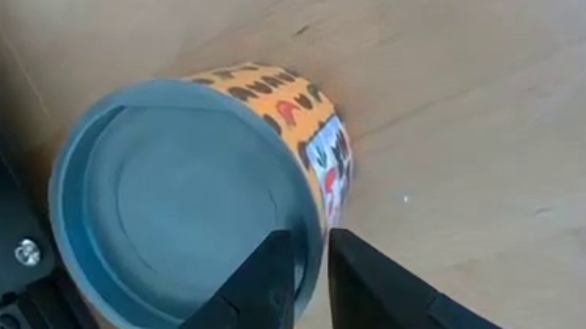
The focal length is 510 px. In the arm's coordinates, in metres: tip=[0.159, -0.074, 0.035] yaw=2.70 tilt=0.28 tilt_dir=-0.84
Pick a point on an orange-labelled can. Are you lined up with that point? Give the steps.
Orange-labelled can: at (182, 204)
Spot straight below the gripper: (321, 212)
Offset right in the picture ~ -0.031 m
Offset up in the picture ~ 0.006 m
Picture right, in the arm's axes = (cos(yaw), sin(yaw)) = (cos(2.70), sin(2.70)) = (-0.904, 0.427)
Picture up, in the arm's axes = (-sin(yaw), cos(yaw)) = (-0.427, -0.904)
Move = offset right * picture right + offset up * picture up = -0.031 * (-0.904, 0.427) + 0.006 * (-0.427, -0.904) = (0.025, -0.019) m
Target = tip + move = (0.159, -0.074) + (0.025, -0.019) = (0.184, -0.093) m
Length of the move = sqrt(0.025**2 + (-0.019)**2) = 0.031 m
Lined up (within 0.02 m)? 0.031 >= 0.02, so no
